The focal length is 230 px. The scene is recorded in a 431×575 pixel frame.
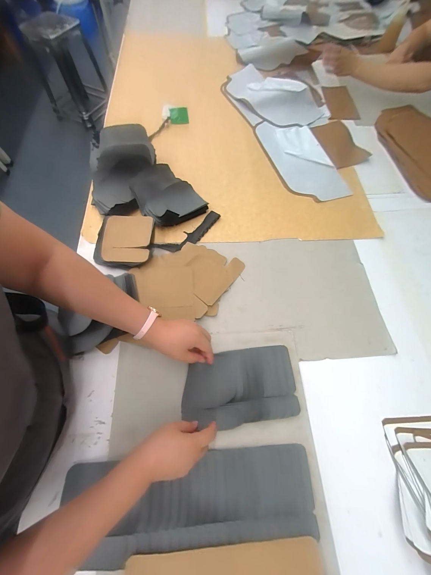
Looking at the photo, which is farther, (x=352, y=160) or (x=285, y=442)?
(x=352, y=160)

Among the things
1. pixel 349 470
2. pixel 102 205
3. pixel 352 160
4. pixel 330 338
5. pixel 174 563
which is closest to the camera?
pixel 174 563

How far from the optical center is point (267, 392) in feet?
1.484

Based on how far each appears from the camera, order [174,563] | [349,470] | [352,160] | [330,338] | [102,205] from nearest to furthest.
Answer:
[174,563], [349,470], [330,338], [102,205], [352,160]

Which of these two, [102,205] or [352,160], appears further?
[352,160]

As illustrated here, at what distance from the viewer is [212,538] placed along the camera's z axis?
1.181ft

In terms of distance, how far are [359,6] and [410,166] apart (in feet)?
3.711

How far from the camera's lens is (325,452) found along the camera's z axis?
42.4 centimetres

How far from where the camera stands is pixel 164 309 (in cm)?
49.6

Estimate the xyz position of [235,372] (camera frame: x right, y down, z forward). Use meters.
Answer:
(0.040, 0.169, 0.462)

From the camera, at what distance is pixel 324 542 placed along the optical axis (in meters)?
0.368

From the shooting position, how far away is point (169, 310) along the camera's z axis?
496 mm

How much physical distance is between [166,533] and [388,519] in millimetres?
364

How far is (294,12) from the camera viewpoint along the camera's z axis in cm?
104.9

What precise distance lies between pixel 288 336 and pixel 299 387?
0.103m

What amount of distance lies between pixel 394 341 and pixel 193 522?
0.516 meters

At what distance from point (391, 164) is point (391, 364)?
622mm

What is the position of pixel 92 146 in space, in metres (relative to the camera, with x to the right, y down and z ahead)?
(-0.333, -0.383, 0.631)

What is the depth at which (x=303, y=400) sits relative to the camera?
45.1 cm

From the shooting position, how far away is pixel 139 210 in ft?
1.979

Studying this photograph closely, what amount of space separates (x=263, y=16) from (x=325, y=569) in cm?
180.4

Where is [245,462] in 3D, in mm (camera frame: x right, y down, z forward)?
(52, 308, 411)

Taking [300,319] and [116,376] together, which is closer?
[116,376]
